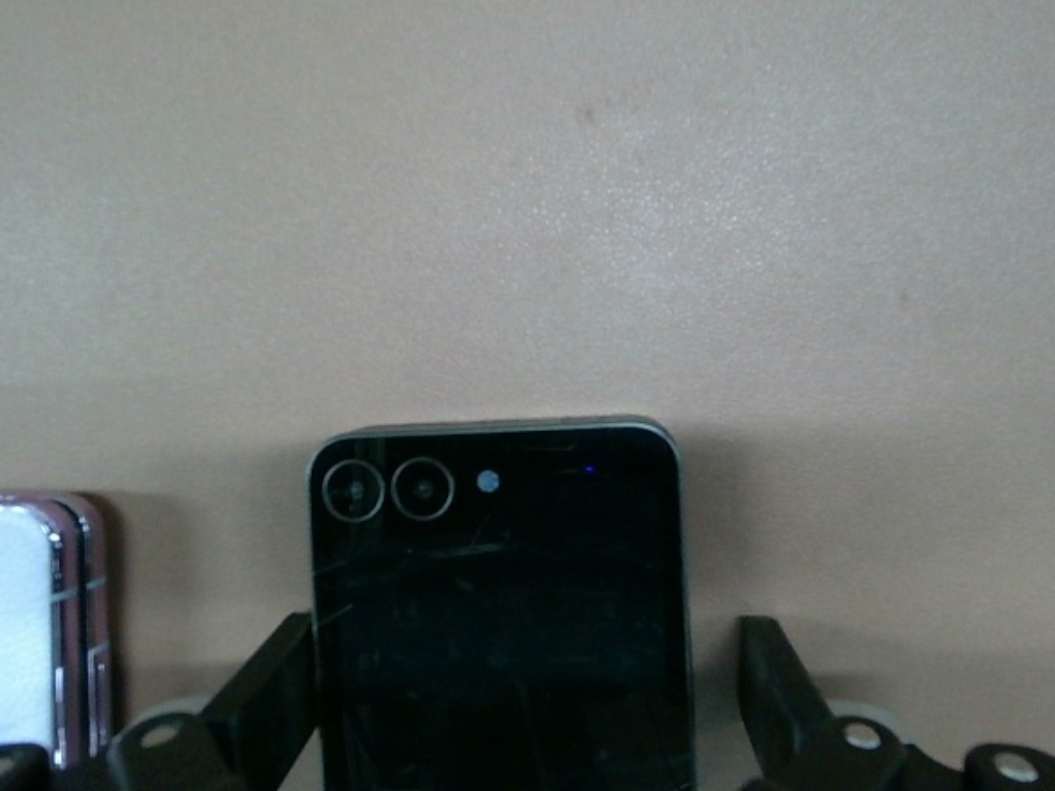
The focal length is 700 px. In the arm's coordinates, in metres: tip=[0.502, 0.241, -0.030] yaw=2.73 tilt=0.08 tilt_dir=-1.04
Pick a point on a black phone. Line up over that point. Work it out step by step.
Black phone: at (499, 611)
Spot straight below the gripper: (532, 630)
Offset right in the image ≈ -0.001 m
Offset up in the image ≈ 0.019 m
Image right, in the arm's axes = (cos(yaw), sin(yaw)) = (cos(2.73), sin(2.73)) = (-0.916, 0.400)
Image up, in the arm's axes = (-sin(yaw), cos(yaw)) = (-0.400, -0.916)
Move = offset right * image right + offset up * image up = -0.001 * (-0.916, 0.400) + 0.019 * (-0.400, -0.916) = (-0.007, -0.018) m
Goal = tip + move = (0.502, 0.241) + (-0.007, -0.018) = (0.495, 0.223) m
Distance to move = sqrt((-0.007)^2 + (-0.018)^2) = 0.019 m
Lined up already (within 0.02 m)? 0.019 < 0.02, so yes
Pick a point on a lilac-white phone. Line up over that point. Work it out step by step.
Lilac-white phone: at (49, 620)
Spot straight below the gripper: (532, 630)
Offset right in the image ≈ -0.087 m
Offset up in the image ≈ 0.017 m
Image right, in the arm's axes = (cos(yaw), sin(yaw)) = (cos(2.73), sin(2.73)) = (-0.916, 0.400)
Image up, in the arm's axes = (-sin(yaw), cos(yaw)) = (-0.400, -0.916)
Move = offset right * image right + offset up * image up = -0.087 * (-0.916, 0.400) + 0.017 * (-0.400, -0.916) = (0.073, -0.050) m
Goal = tip + move = (0.502, 0.241) + (0.073, -0.050) = (0.575, 0.191) m
Distance to move = sqrt(0.073^2 + (-0.050)^2) = 0.088 m
Lined up already (within 0.02 m)? 0.088 >= 0.02, so no
